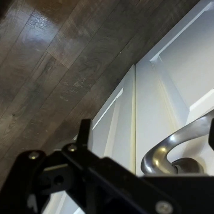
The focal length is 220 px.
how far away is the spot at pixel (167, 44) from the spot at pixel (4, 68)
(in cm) 89.3 cm
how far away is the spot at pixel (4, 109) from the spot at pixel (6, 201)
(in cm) 137.4 cm
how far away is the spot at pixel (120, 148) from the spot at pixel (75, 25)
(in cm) 83.1 cm
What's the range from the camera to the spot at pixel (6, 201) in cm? 8.0 cm
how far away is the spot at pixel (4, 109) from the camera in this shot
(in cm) 132.5 cm
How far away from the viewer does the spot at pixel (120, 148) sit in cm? 45.5 cm
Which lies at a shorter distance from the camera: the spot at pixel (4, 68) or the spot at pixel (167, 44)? the spot at pixel (167, 44)
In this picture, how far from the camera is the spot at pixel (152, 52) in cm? 98.8 cm
